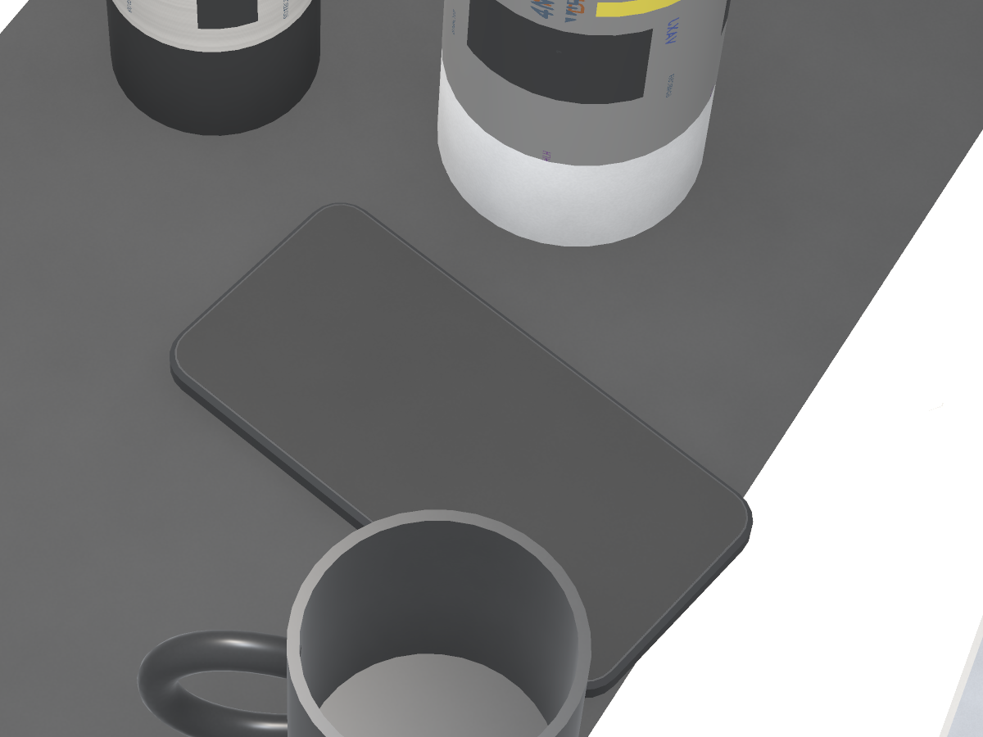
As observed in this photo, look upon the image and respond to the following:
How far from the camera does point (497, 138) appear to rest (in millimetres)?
928

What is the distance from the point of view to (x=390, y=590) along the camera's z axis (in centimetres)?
85.4

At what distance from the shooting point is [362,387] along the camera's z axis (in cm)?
92.4

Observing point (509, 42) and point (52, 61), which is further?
point (52, 61)

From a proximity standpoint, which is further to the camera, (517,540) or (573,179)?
(573,179)

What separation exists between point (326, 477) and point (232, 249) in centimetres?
8.2

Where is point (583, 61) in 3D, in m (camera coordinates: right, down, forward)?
(0.024, -0.079, 0.885)

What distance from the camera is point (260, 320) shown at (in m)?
0.93

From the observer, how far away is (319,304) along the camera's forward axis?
93.7 centimetres

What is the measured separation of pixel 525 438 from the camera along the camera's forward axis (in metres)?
0.92

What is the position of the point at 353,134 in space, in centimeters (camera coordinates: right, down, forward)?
(-3.9, -6.6, 97.6)

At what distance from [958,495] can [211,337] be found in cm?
20.5

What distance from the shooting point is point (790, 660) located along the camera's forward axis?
0.90 meters

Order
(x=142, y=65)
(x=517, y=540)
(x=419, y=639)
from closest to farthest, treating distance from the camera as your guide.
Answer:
(x=517, y=540)
(x=419, y=639)
(x=142, y=65)

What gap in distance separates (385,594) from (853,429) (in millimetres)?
153

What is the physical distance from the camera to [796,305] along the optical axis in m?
0.95

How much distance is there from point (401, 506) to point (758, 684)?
0.342ft

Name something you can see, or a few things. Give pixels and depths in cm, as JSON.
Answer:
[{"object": "phone", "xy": [457, 423], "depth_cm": 91.9}]
